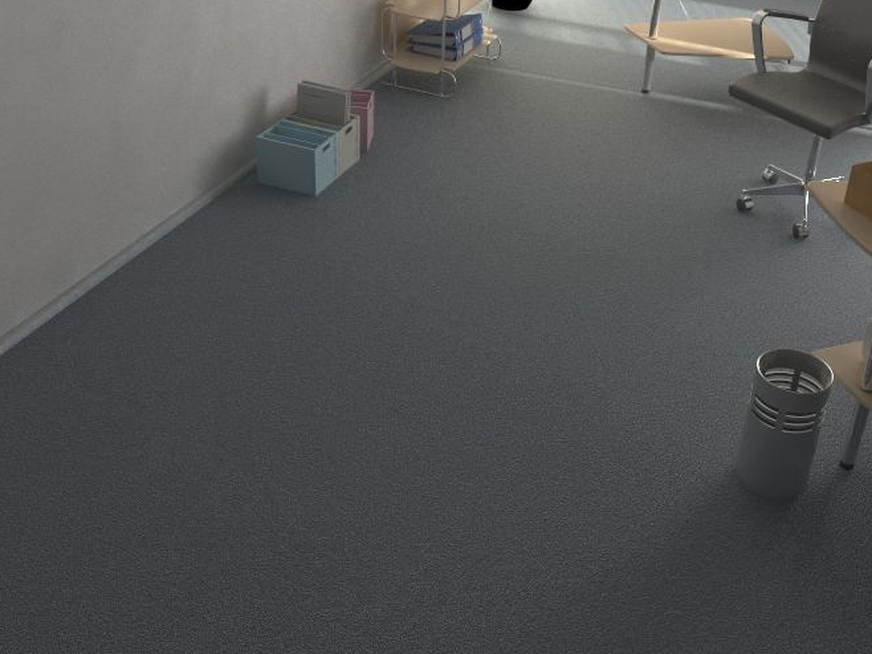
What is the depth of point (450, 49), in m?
5.601
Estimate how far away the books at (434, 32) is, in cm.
561.1
